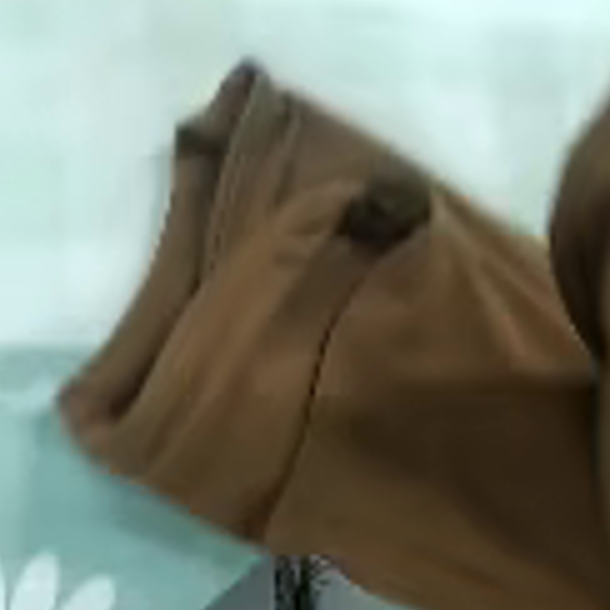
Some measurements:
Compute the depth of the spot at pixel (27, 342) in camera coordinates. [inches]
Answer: Around 16 in.
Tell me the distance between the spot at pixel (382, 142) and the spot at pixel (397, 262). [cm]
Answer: My estimate is 5 cm.
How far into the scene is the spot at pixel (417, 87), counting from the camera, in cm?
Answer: 52 cm from the camera.
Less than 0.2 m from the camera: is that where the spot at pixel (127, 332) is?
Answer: No.
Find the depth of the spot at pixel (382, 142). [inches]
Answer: 20 in from the camera.
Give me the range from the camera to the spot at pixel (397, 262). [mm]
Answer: 479 mm from the camera.
